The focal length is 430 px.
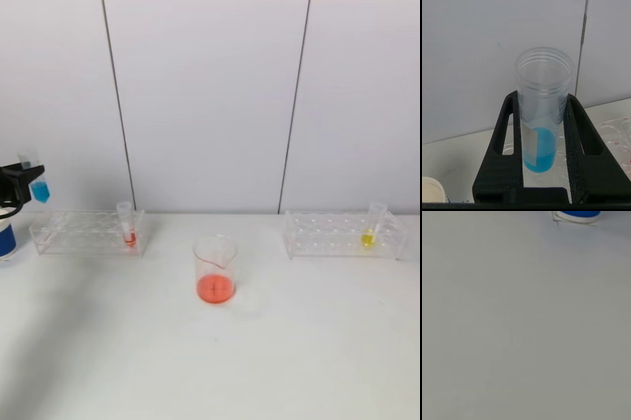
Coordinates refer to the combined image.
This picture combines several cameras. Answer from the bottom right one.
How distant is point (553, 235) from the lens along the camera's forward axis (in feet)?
1.614

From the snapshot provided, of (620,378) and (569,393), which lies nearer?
(569,393)

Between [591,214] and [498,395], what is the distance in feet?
1.005

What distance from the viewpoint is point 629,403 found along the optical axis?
30.8cm

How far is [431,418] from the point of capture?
258 mm

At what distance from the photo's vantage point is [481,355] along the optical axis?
0.311m

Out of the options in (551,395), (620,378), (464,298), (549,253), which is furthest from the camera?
(549,253)

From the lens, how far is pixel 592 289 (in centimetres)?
41.6

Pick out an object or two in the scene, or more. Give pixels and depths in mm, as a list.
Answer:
- bare table (459, 358): 304 mm

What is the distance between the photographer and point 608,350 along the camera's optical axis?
0.349m

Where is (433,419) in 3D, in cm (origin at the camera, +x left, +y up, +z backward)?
(5.7, -6.3, -25.7)

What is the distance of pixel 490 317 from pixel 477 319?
0.012 m

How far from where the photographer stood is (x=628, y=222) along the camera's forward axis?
560mm

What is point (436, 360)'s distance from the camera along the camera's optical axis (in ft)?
0.975

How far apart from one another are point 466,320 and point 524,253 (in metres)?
0.131

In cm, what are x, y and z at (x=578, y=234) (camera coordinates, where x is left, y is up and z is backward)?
(-5.5, 9.1, -50.4)

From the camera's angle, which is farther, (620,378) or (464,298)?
(464,298)

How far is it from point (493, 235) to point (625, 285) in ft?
0.468
